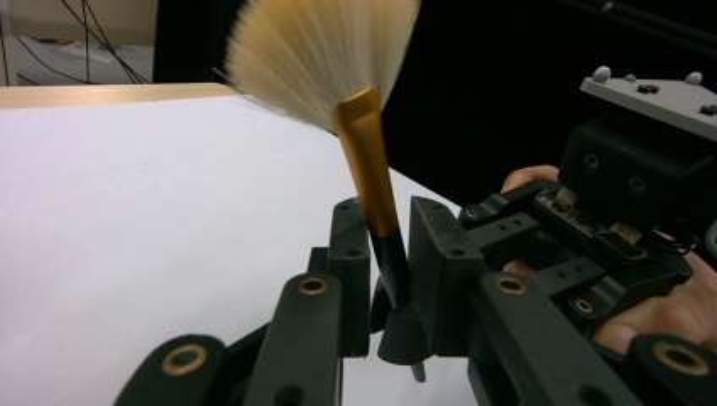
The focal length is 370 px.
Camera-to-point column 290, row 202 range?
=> The camera is 38.0cm from point column 290, row 202.
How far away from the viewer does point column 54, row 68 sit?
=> Depth: 173.8cm.
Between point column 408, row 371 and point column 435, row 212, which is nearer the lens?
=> It's point column 435, row 212.
